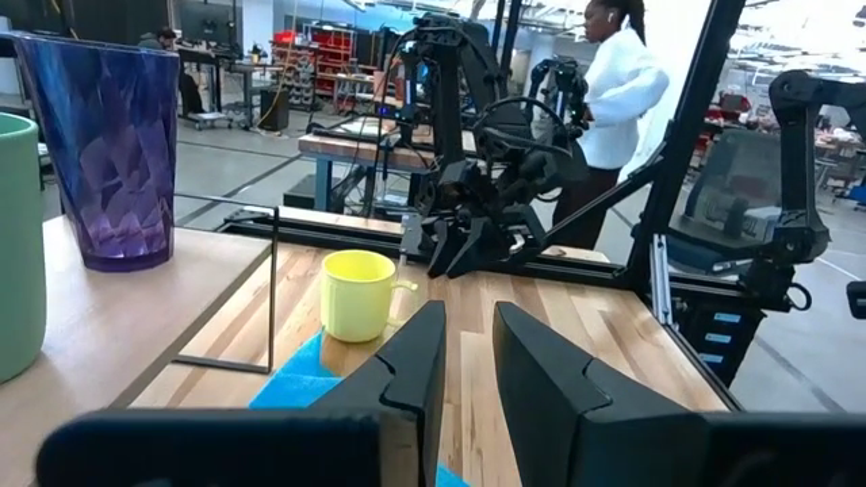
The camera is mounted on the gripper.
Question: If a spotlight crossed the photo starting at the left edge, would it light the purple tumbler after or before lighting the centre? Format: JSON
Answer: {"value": "before"}

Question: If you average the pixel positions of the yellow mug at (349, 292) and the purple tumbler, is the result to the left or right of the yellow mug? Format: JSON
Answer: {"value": "left"}

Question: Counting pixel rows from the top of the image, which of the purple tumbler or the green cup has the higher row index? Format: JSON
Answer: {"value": "the green cup"}

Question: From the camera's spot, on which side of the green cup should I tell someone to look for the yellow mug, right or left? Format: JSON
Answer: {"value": "right"}

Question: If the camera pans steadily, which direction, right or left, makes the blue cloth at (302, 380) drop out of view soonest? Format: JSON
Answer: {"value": "right"}

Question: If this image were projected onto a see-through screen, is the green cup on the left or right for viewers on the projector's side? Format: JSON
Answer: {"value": "left"}

